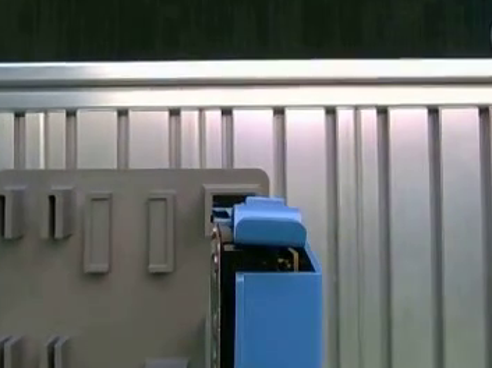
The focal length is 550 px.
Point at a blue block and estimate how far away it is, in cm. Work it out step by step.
Pixel: (279, 332)
Endpoints: (236, 328), (321, 328)
Span in pixels = 321 - 236 = 85 px
True span: about 1.8 cm
Distance from the camera = focal length * true span / span in pixels = 550 * 1.8 / 85 = 11.6 cm
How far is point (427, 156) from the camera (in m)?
0.421
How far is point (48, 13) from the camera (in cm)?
123.3
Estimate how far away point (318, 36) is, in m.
1.243
